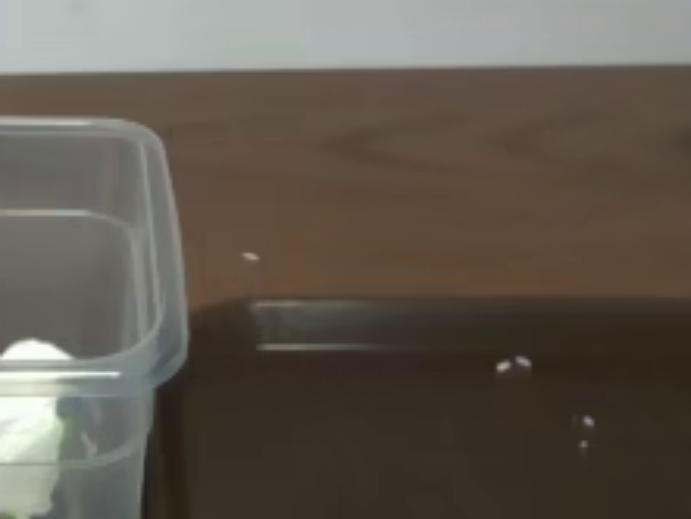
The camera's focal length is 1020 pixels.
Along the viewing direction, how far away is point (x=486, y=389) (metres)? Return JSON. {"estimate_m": 0.387}
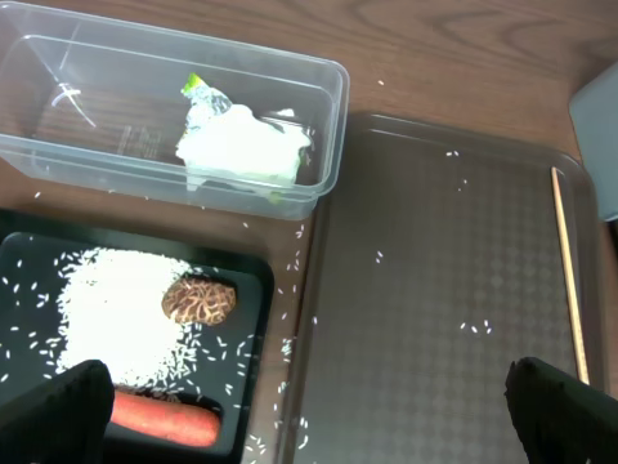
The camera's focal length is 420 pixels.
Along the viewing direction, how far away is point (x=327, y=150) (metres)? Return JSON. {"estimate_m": 0.357}
